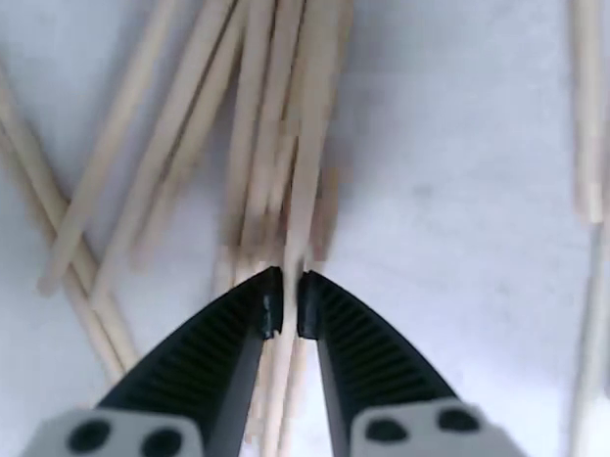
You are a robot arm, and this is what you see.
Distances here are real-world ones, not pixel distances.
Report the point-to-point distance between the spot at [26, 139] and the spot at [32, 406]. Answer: 9.3 cm
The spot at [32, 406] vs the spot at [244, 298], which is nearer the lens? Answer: the spot at [244, 298]
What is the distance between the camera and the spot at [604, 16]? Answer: 11.0 cm
